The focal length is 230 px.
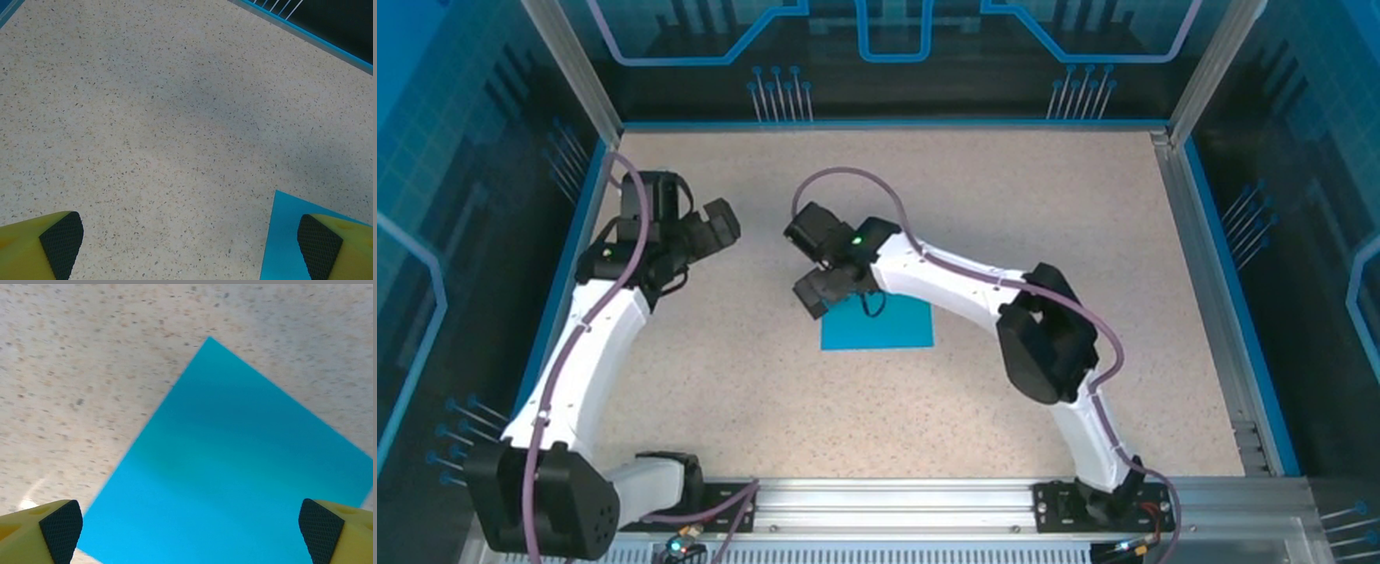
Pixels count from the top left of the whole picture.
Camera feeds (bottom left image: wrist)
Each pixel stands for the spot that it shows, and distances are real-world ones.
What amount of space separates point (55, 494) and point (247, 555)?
155 mm

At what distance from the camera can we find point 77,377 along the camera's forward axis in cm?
16.9

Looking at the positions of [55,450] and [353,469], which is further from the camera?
[353,469]

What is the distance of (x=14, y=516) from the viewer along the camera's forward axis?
7.5cm

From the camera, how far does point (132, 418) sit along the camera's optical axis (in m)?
0.173

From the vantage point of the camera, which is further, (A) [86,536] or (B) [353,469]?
(B) [353,469]

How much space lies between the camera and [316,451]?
190 millimetres

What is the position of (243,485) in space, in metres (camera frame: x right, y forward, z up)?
(0.045, 0.182, -0.047)

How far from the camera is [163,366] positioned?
0.176 m

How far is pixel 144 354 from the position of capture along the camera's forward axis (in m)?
0.175

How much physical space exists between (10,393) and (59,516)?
0.130 metres

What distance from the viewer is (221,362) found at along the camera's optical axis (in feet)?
0.596

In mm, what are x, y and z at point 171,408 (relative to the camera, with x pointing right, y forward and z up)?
(-12, 177, 14)

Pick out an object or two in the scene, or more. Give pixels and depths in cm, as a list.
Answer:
- sheet (233, 470): 18.2 cm

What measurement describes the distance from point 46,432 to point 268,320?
194mm

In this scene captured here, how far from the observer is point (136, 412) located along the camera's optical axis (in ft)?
0.569

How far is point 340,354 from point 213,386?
0.381 ft
